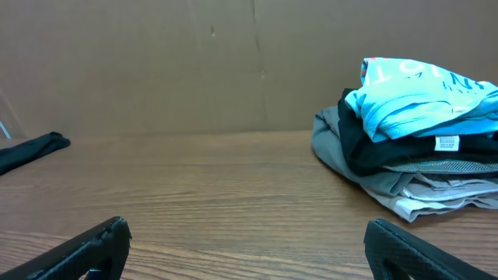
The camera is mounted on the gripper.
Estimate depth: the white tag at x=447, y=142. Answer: That's 298 millimetres.
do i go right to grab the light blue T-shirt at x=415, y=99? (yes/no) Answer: yes
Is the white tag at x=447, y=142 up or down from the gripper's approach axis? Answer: In the tool frame, the vertical direction toward the white tag at x=447, y=142 is down.
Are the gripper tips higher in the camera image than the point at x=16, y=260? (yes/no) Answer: Yes.
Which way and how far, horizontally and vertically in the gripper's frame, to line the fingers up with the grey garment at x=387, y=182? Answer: Move the gripper 182 millimetres right and 116 millimetres down.
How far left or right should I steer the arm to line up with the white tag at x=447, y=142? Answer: About 238 millimetres right, I think.
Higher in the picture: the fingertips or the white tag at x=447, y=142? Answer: In the picture, the white tag at x=447, y=142 appears higher than the fingertips.
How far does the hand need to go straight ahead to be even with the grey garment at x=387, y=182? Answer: 203 millimetres ahead.
